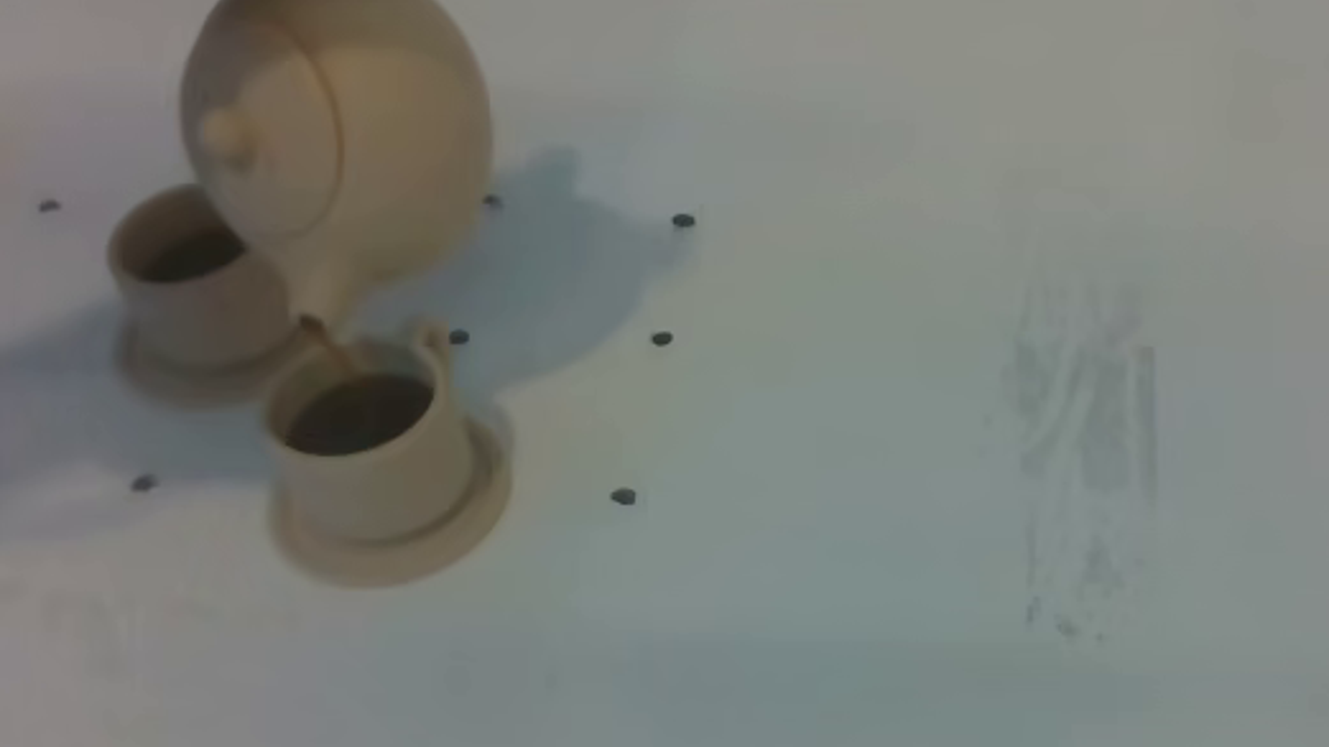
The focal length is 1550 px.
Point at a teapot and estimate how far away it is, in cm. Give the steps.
Pixel: (337, 121)
Edge pixels: (211, 202), (462, 39)
Span in pixels = sqrt((462 - 211)^2 + (202 - 39)^2) = 299 px
True span ≈ 8.1 cm
Depth = focal length * true span / span in pixels = 1550 * 8.1 / 299 = 42.0 cm
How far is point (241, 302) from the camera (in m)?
0.51
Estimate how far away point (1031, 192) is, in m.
0.58
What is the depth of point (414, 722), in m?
0.44
